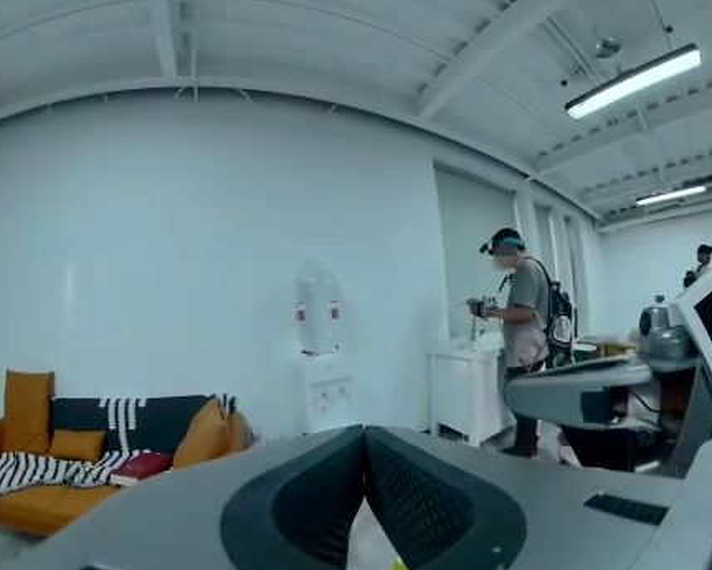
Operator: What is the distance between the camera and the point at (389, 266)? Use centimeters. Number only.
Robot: 188.3
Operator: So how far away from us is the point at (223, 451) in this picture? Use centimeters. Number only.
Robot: 80.7
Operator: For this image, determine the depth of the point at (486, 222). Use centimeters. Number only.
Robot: 258.5
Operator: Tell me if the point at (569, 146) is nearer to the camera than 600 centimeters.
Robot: Yes
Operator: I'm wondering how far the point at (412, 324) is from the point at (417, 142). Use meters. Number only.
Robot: 1.718
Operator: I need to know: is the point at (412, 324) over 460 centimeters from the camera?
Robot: No
